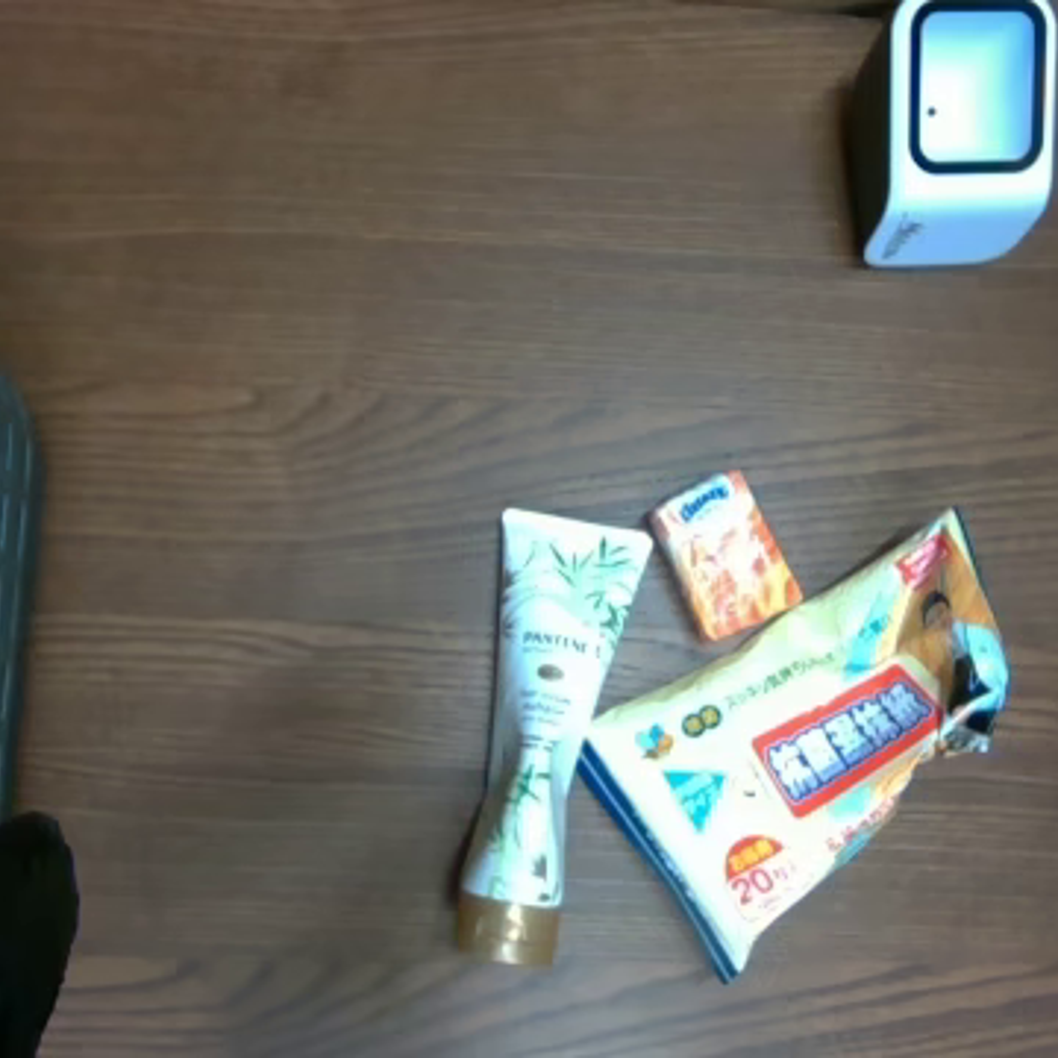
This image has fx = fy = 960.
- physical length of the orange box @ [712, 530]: 7.6 cm
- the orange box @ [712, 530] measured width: 5.2 cm
